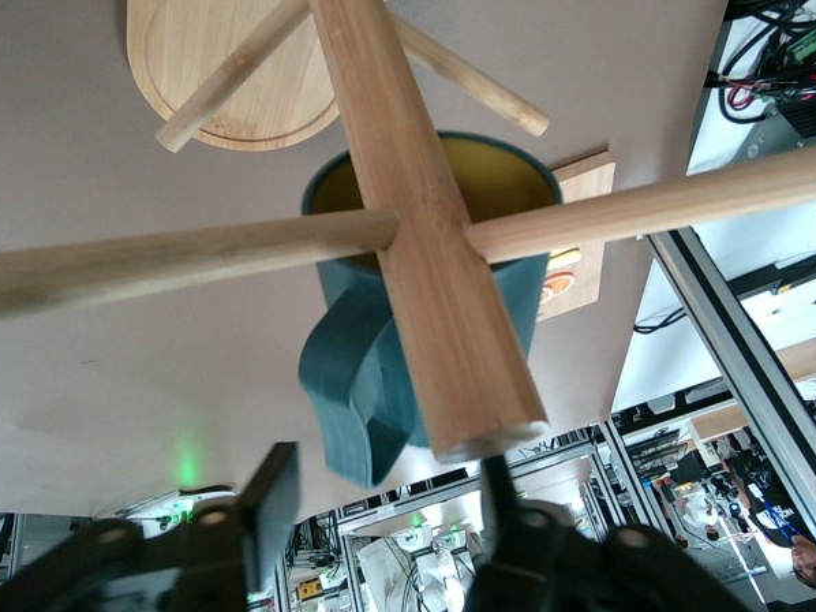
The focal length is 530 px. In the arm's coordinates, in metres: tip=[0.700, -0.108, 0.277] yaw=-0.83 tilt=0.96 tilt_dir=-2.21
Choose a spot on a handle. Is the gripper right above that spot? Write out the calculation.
Handle: pixel (359, 394)
Where the gripper would land: (375, 443)
Gap right in the image ≈ -0.001 m
Gap up in the image ≈ 0.030 m
Image right, in the arm's axes = (cos(yaw), sin(yaw)) = (cos(-0.83), sin(-0.83)) = (0.675, -0.738)
Image up, in the arm's axes = (-sin(yaw), cos(yaw)) = (0.738, 0.675)
Move = gap right × image right + gap up × image up = -0.001 × (0.675, -0.738) + 0.030 × (0.738, 0.675) = (0.021, 0.021) m
New position = tip + move = (0.700, -0.108) + (0.021, 0.021) = (0.721, -0.087) m
Length of the move = √(0.021² + 0.021²) = 0.030 m
Lined up (within 0.02 m)? 0.030 ≥ 0.02, so no
